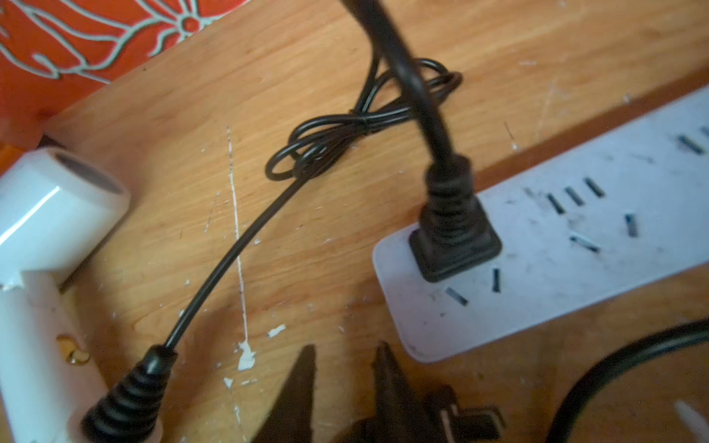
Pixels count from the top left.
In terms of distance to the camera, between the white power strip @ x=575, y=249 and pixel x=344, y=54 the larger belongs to pixel x=344, y=54.
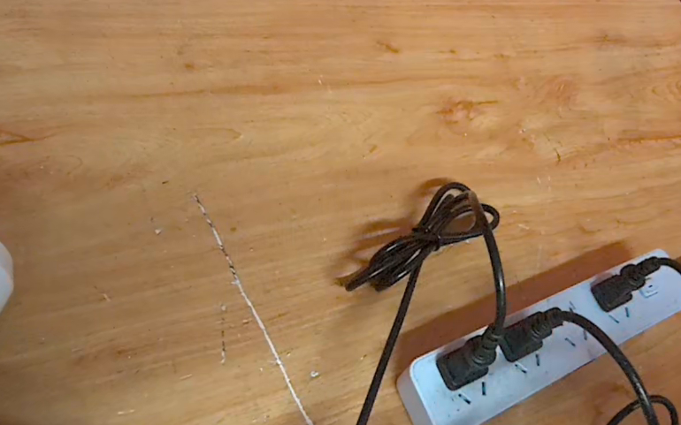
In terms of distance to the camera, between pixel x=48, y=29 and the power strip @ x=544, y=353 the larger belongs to pixel x=48, y=29.
